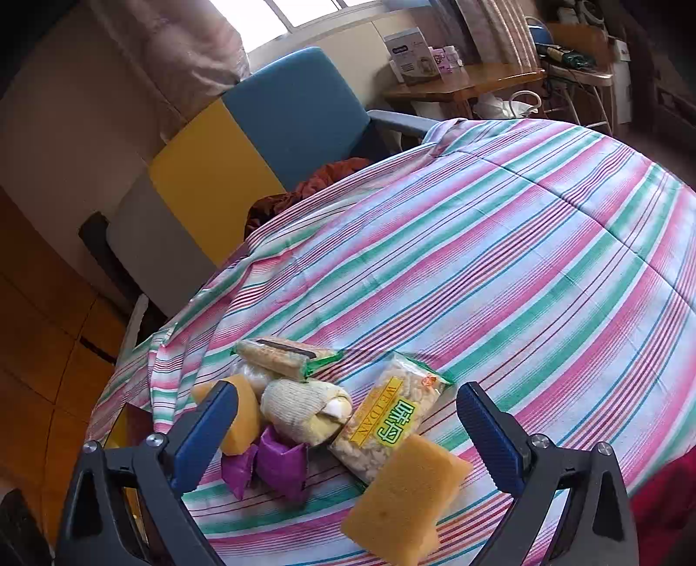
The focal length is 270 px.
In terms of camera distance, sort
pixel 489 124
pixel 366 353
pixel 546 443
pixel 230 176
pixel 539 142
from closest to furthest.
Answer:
pixel 546 443
pixel 366 353
pixel 539 142
pixel 489 124
pixel 230 176

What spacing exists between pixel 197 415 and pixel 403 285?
22.8 cm

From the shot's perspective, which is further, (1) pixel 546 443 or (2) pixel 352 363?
(2) pixel 352 363

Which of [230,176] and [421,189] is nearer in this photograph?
[421,189]

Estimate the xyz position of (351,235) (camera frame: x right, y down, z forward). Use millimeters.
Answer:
(8, -96, 362)

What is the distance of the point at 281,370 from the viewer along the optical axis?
9.12 inches

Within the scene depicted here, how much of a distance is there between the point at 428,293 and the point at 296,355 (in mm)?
137

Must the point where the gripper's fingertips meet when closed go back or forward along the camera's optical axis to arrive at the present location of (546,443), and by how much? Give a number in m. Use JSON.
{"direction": "back", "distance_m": 0.070}

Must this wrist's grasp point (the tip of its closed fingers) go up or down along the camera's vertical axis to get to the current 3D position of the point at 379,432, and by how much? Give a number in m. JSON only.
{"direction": "down", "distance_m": 0.055}

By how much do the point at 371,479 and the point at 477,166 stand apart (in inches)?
16.13

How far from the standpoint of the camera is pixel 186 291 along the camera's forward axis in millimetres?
953

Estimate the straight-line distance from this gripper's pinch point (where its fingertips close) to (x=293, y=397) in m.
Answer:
0.094

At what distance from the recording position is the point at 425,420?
0.183 meters

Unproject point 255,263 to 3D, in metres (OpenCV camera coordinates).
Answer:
(-0.139, -0.065, 0.394)

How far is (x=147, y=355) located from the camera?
1.596 ft

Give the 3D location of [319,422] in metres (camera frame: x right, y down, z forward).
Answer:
(-0.021, 0.090, 0.190)

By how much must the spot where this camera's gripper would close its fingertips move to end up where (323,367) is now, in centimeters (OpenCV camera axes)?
(-2.1, 2.0, 10.9)

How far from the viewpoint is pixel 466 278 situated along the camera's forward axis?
0.236 m

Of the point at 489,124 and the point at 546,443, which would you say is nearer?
the point at 546,443

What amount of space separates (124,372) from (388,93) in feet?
4.299

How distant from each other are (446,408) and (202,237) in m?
0.951

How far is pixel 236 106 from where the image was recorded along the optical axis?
641 millimetres

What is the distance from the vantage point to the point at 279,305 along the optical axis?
345 mm

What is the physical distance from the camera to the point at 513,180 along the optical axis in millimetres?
279

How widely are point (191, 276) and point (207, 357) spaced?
2.433ft

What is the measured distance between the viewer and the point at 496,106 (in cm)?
59.9

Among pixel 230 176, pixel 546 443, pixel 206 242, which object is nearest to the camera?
pixel 546 443
